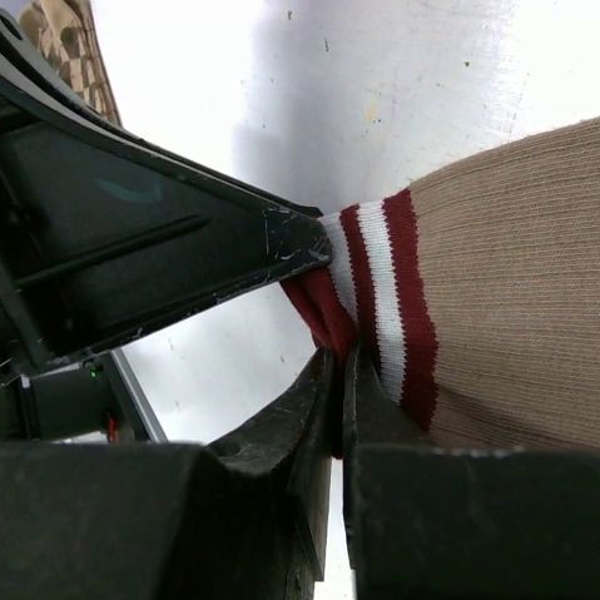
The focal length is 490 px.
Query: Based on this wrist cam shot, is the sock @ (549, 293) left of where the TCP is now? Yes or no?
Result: No.
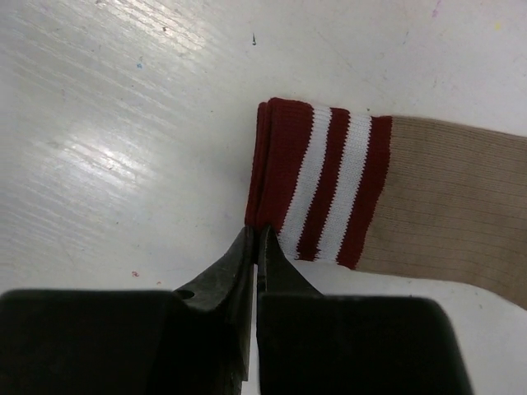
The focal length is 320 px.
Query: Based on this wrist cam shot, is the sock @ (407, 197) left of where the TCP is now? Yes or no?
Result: No.
